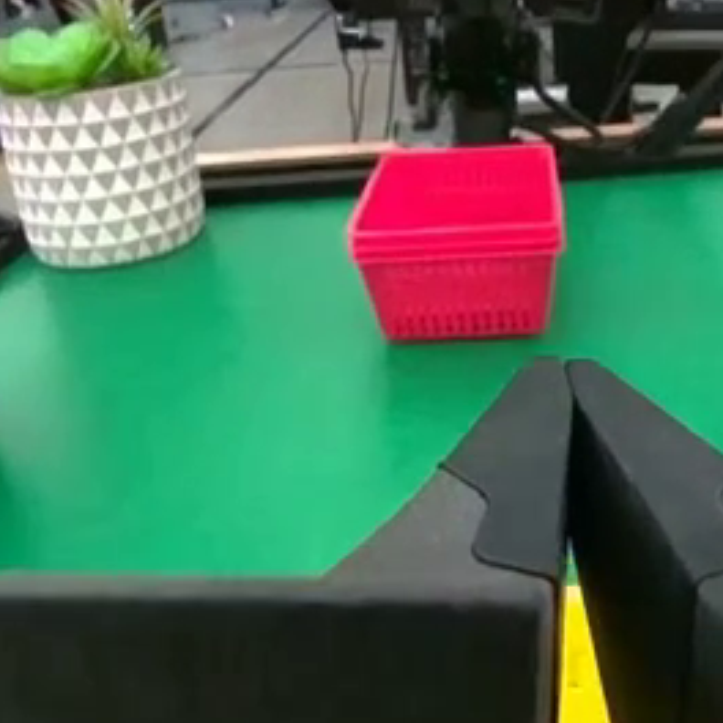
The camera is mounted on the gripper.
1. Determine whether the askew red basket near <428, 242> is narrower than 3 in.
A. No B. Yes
A
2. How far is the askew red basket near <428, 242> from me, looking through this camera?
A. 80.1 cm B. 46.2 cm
B
